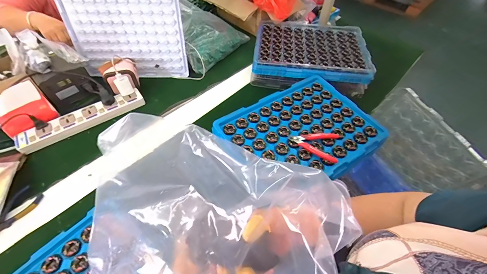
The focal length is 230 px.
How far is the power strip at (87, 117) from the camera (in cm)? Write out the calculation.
Opposite edges: (15, 147), (142, 96)
Physical size ~ 38.5 cm
Size in the image = sqrt((142 - 15)**2 + (147 - 96)**2) = 137 px
Depth = focal length * physical size / size in the image = 230 * 38.5 / 137 = 64.6 cm
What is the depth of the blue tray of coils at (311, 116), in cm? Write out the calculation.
Opposite edges: (212, 125), (388, 135)
Physical size ~ 45.0 cm
Size in the image = sqrt((388 - 212)**2 + (135 - 125)**2) = 176 px
Depth = focal length * physical size / size in the image = 230 * 45.0 / 176 = 58.8 cm
